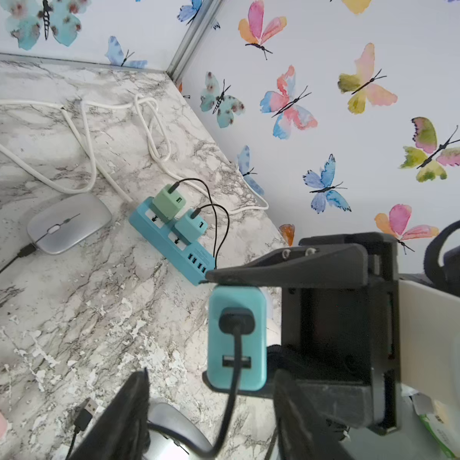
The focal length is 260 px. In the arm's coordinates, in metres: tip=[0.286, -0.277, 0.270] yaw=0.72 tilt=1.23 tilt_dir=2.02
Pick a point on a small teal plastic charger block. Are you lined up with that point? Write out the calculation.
Small teal plastic charger block: pixel (247, 298)
Spot straight below the gripper: (54, 425)
Offset right in the image ≈ 0.012 m
Offset up in the image ≈ 0.029 m
Image right, in the arm's axes = (cos(yaw), sin(yaw)) = (cos(0.72), sin(0.72)) = (0.752, 0.659)
Image up, in the arm's axes = (-sin(yaw), cos(yaw)) = (-0.659, 0.752)
Move = offset right × image right + offset up × image up = 0.012 × (0.752, 0.659) + 0.029 × (-0.659, 0.752) = (-0.010, 0.030) m
Target = tip + move = (0.286, -0.277) + (-0.010, 0.030) = (0.276, -0.247) m
Length of the move = √((-0.010)² + 0.030²) = 0.032 m
Lined up (within 0.02 m)? 0.032 ≥ 0.02, so no
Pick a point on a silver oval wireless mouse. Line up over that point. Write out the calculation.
Silver oval wireless mouse: pixel (63, 224)
Spot straight below the gripper: (54, 425)
Offset right in the image ≈ -0.061 m, after correcting for the viewing angle (in raw pixels, the point is right of the landing spot)
Offset up in the image ≈ 0.194 m
Image right, in the arm's axes = (cos(yaw), sin(yaw)) = (cos(0.72), sin(0.72)) = (0.752, 0.659)
Image up, in the arm's axes = (-sin(yaw), cos(yaw)) = (-0.659, 0.752)
Move = offset right × image right + offset up × image up = -0.061 × (0.752, 0.659) + 0.194 × (-0.659, 0.752) = (-0.174, 0.106) m
Target = tip + move = (0.286, -0.277) + (-0.174, 0.106) = (0.112, -0.171) m
Length of the move = √((-0.174)² + 0.106²) = 0.204 m
Lined up before moving (within 0.02 m)? 0.204 ≥ 0.02, so no
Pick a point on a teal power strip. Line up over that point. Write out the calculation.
Teal power strip: pixel (189, 257)
Spot straight below the gripper: (54, 425)
Offset right in the image ≈ 0.127 m
Offset up in the image ≈ 0.217 m
Image right, in the arm's axes = (cos(yaw), sin(yaw)) = (cos(0.72), sin(0.72)) = (0.752, 0.659)
Image up, in the arm's axes = (-sin(yaw), cos(yaw)) = (-0.659, 0.752)
Move = offset right × image right + offset up × image up = 0.127 × (0.752, 0.659) + 0.217 × (-0.659, 0.752) = (-0.047, 0.247) m
Target = tip + move = (0.286, -0.277) + (-0.047, 0.247) = (0.239, -0.030) m
Length of the move = √((-0.047)² + 0.247²) = 0.251 m
Lined up before moving (within 0.02 m)? 0.251 ≥ 0.02, so no
